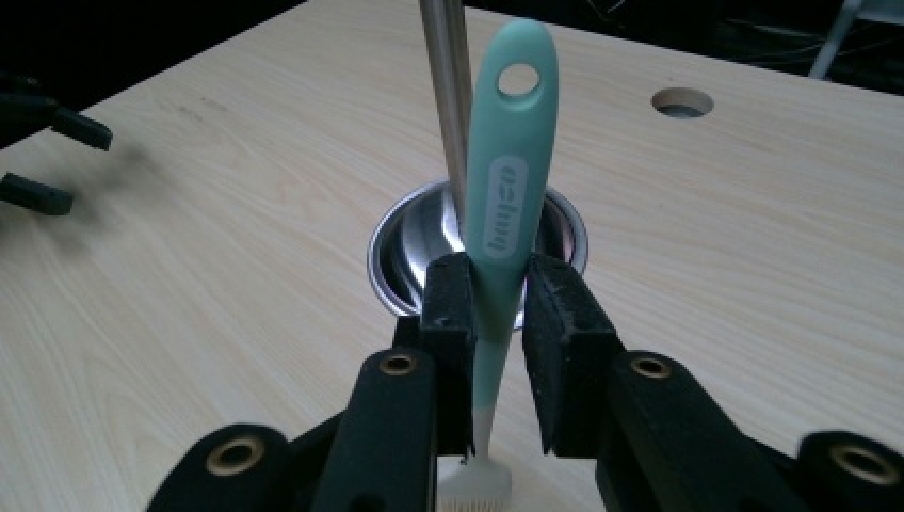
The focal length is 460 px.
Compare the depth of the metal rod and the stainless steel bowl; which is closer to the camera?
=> metal rod
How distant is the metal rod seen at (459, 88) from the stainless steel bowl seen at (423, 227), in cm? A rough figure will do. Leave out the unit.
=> 11
